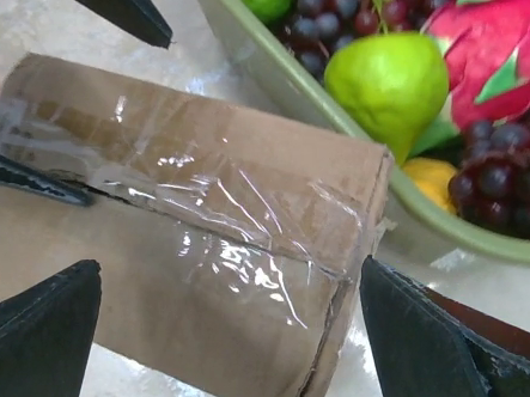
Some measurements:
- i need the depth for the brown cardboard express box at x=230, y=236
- ~168 millimeters
